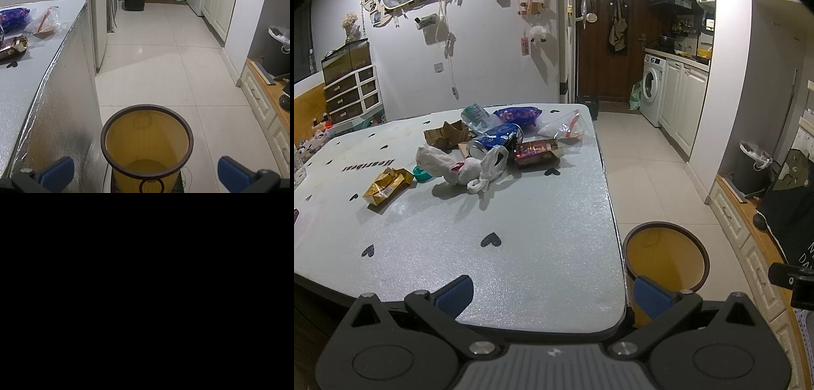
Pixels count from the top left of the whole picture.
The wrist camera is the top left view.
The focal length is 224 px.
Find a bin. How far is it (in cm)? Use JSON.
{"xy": [147, 150], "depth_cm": 78.1}
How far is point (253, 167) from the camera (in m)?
1.10
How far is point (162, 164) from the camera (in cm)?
78.5
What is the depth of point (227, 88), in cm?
158.4
